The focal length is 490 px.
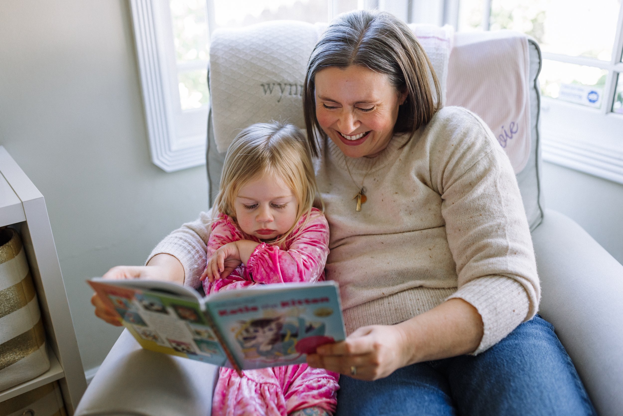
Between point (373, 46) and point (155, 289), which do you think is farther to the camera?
point (373, 46)

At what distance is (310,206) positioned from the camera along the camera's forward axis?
1165mm

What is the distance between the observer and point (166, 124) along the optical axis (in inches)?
62.3

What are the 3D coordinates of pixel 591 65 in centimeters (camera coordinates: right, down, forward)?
(92, -47, 161)

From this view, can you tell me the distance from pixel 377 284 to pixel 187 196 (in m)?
0.92

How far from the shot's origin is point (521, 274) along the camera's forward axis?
0.91 metres

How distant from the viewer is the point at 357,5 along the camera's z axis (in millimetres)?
1877

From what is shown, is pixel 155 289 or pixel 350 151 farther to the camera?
pixel 350 151

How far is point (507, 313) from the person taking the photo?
902 millimetres

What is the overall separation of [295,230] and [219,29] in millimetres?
645

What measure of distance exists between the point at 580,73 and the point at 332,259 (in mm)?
1150

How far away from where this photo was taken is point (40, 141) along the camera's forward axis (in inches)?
54.9

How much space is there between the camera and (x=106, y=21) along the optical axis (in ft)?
4.59

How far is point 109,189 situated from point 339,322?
110cm

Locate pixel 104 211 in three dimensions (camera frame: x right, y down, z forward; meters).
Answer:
(-0.67, 0.01, 1.56)

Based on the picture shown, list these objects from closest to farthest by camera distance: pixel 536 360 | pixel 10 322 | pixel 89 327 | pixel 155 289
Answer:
pixel 155 289
pixel 536 360
pixel 10 322
pixel 89 327

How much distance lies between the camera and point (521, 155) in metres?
1.35

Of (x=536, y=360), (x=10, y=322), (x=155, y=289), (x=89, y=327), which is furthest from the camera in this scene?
(x=89, y=327)

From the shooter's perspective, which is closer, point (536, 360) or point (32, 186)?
point (536, 360)

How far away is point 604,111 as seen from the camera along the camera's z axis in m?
1.60

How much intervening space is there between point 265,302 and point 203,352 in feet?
0.73

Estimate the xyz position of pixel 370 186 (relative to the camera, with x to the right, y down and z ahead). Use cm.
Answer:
(14, -5, 118)

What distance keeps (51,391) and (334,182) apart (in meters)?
0.92
